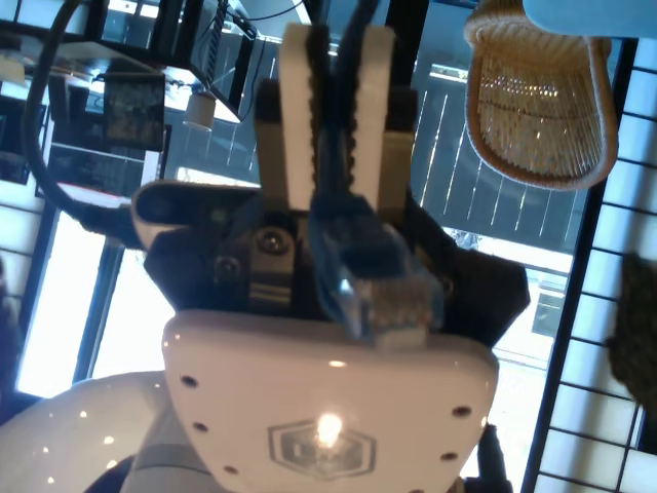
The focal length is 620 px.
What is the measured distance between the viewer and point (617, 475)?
7.192 feet

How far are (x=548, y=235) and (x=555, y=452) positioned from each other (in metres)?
0.936

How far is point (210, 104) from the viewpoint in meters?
1.826

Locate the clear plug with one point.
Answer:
(395,298)

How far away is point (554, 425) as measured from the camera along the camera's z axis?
2.223 m

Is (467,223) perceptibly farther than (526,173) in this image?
Yes

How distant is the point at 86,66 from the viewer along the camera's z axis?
5.743 feet

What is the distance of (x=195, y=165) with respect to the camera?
120.38 inches

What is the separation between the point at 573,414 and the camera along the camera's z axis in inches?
86.95

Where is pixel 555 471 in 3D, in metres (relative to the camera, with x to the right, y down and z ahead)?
(0.813, 0.782, 2.231)

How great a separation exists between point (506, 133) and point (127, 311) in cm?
157.5

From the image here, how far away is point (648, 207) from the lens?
2202 millimetres

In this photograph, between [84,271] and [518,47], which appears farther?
[84,271]

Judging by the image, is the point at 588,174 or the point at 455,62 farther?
the point at 455,62

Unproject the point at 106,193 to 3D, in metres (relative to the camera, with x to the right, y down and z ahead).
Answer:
(-0.679, -0.176, 1.940)

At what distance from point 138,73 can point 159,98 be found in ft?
0.274

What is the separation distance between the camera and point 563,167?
7.009 ft

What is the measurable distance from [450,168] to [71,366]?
1.787 meters
